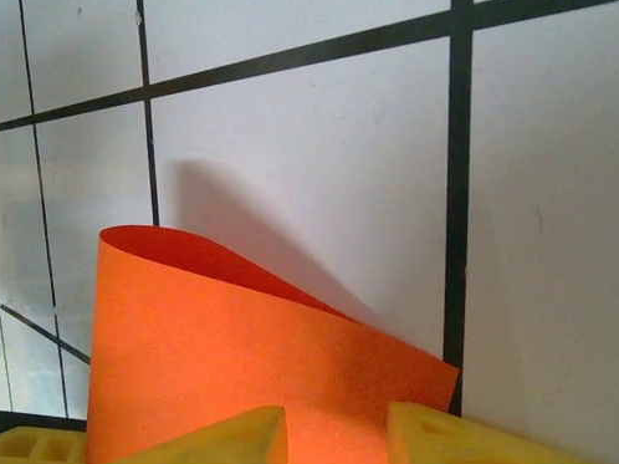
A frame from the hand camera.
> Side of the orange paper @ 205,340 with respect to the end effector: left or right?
left
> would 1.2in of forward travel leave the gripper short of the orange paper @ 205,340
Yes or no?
no
